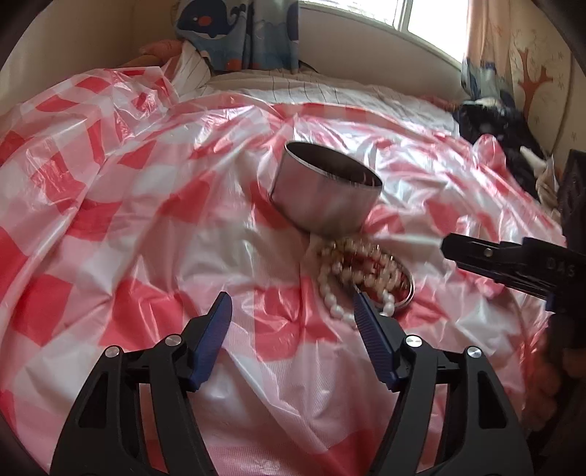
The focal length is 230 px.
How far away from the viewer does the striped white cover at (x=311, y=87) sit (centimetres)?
66.2 centimetres.
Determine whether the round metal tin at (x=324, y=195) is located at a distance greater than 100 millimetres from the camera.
yes
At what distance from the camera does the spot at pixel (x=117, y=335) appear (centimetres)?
I'd say 9.5 centimetres.
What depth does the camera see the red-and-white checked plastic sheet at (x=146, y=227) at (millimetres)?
About 138 millimetres from the camera.
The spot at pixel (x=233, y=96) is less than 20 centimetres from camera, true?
no
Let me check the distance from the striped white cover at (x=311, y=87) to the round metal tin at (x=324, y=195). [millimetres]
I'd say 706 millimetres.
